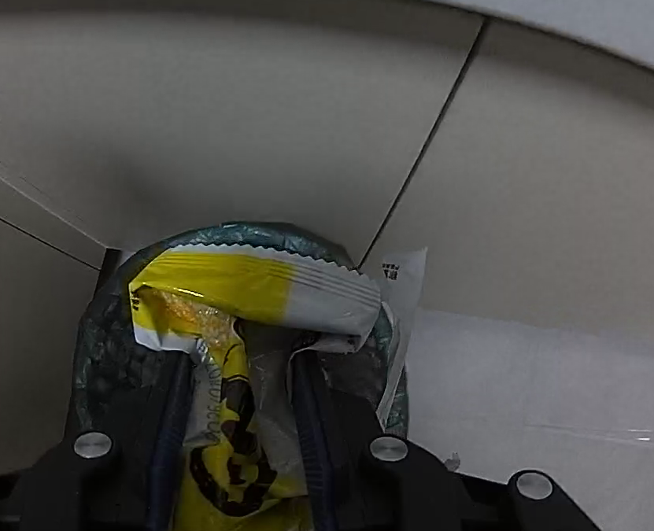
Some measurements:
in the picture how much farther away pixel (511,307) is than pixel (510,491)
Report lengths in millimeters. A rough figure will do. Estimated 560 millimetres.
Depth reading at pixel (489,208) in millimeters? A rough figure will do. Pixel (489,208) sits about 320 millimetres away.
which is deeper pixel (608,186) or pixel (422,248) I'd go with pixel (422,248).
